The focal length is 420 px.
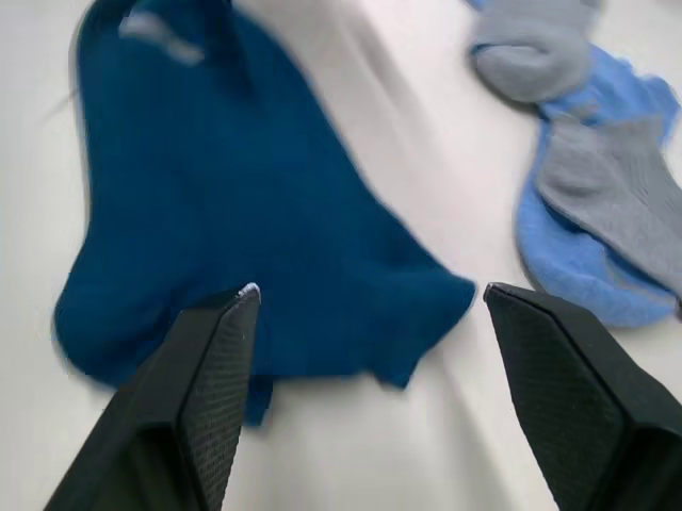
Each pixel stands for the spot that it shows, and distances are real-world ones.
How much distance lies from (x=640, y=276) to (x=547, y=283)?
51 mm

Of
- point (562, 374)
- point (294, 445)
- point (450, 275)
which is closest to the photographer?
point (562, 374)

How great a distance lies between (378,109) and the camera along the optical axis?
0.219m

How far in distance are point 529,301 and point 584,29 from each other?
0.987ft

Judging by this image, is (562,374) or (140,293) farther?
(140,293)

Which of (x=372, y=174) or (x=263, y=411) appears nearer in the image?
(x=263, y=411)

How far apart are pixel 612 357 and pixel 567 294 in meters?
0.123

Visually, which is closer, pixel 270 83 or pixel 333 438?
pixel 333 438

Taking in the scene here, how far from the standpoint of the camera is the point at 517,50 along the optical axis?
9.71 inches

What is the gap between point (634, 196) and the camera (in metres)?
0.213

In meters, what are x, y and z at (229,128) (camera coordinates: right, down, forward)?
(-0.050, -0.058, 0.188)

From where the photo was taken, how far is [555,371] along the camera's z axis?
7.3cm

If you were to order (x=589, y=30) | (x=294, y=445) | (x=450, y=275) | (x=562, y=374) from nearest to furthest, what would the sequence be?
(x=562, y=374) < (x=294, y=445) < (x=450, y=275) < (x=589, y=30)

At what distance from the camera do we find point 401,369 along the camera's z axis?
15.1 cm

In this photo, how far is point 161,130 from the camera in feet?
0.595

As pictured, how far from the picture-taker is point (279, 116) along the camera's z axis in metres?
0.199

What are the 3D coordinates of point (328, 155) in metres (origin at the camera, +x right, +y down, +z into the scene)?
(-0.005, -0.047, 0.194)

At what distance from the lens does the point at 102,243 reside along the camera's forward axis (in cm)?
15.2

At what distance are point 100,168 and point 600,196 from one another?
0.231 meters

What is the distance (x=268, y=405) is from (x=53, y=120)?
0.152 m

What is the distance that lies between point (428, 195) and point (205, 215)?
0.333 feet

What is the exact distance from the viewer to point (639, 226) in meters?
0.203

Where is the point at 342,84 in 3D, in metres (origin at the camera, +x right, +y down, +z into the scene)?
(0.001, -0.092, 0.223)
